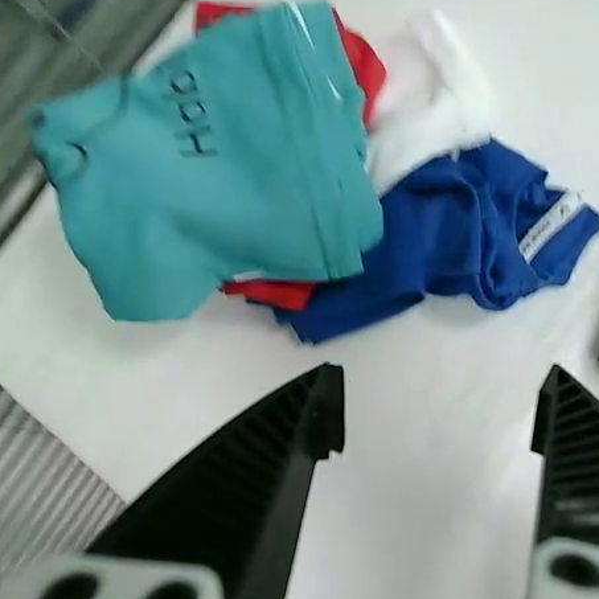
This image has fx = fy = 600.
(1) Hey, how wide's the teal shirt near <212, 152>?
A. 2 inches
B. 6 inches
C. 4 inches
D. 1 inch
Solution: B. 6 inches
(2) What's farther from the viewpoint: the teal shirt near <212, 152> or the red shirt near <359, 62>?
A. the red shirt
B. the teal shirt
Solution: A. the red shirt
